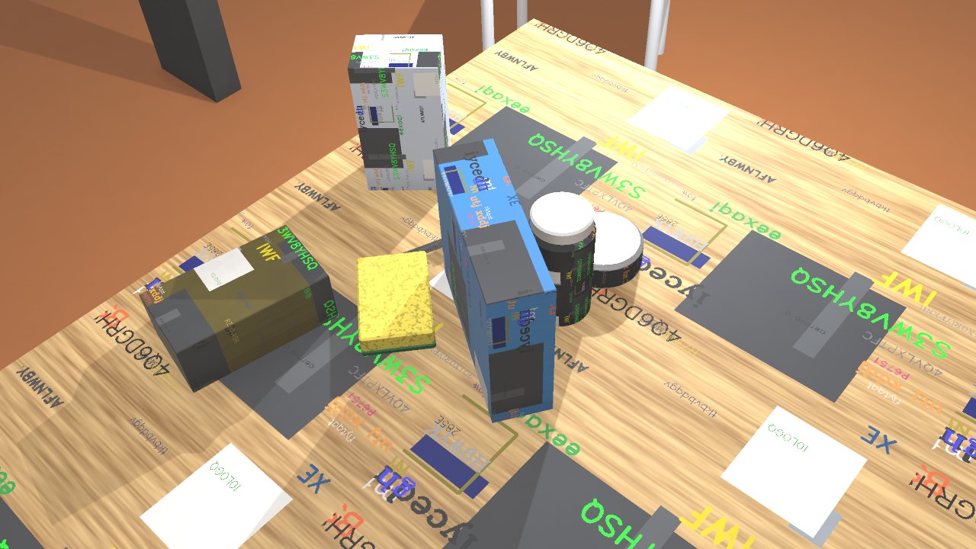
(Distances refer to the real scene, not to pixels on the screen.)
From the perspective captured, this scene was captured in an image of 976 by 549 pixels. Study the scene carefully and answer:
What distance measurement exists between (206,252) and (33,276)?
120.7 centimetres

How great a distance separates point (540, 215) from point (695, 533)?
30.2cm

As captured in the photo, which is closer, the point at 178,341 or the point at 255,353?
the point at 178,341

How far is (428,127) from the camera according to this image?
980 mm

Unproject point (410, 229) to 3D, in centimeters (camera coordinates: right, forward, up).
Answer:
(-8.5, 100.4, 5.0)

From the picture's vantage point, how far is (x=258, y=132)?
7.564 feet

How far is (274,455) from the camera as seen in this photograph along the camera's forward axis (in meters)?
0.811

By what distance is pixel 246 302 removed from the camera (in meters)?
0.855

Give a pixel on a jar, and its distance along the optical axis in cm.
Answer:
(566, 250), 81.9 cm

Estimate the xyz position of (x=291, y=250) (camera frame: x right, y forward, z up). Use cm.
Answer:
(-19.4, 90.1, 2.4)

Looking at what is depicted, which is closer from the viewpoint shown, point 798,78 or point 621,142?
point 621,142

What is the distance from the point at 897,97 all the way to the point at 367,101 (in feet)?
5.935

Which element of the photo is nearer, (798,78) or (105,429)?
(105,429)

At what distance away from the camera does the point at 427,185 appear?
1.041 m

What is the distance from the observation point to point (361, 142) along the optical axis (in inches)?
39.29

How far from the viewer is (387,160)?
1.016 meters

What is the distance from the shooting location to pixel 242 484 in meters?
0.792

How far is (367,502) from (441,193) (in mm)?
282
